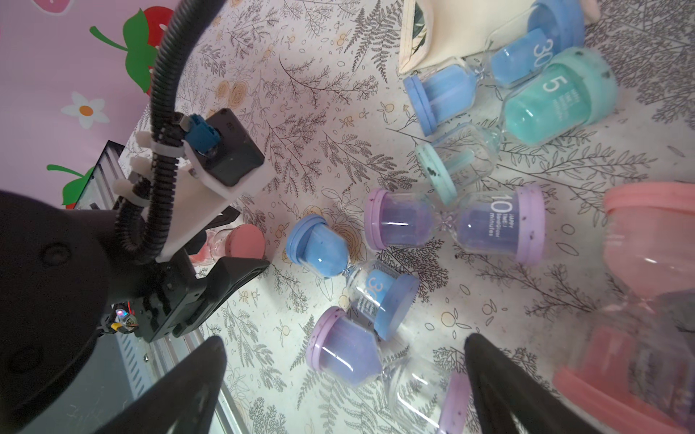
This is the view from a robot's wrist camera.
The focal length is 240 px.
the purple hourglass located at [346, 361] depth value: 16.4 cm.
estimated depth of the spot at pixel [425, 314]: 17.8 cm.
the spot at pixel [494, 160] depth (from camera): 16.3 cm.
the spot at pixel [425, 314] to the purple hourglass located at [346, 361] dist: 6.5 cm.
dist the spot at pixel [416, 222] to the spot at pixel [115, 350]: 45.1 cm.
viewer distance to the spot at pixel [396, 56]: 23.4 cm.
